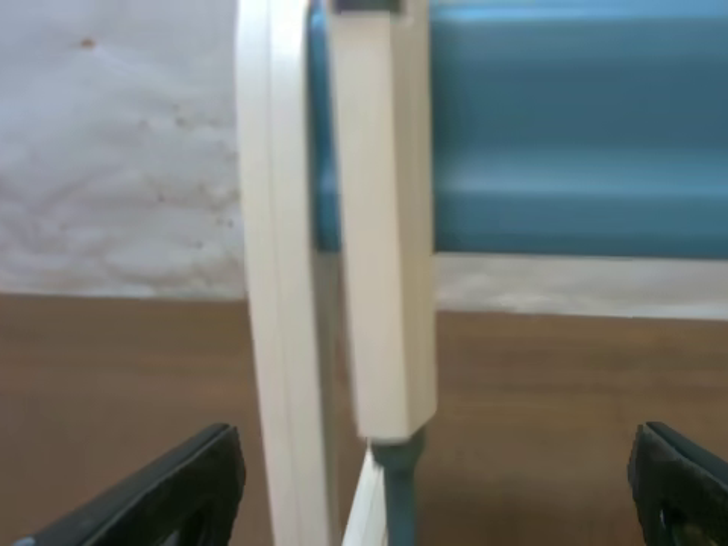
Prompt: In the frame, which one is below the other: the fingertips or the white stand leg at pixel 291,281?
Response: The fingertips.

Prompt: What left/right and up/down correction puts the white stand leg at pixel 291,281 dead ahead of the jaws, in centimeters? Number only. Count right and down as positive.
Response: [-4.6, 0.0]

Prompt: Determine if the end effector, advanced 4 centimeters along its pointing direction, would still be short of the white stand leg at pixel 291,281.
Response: Yes.

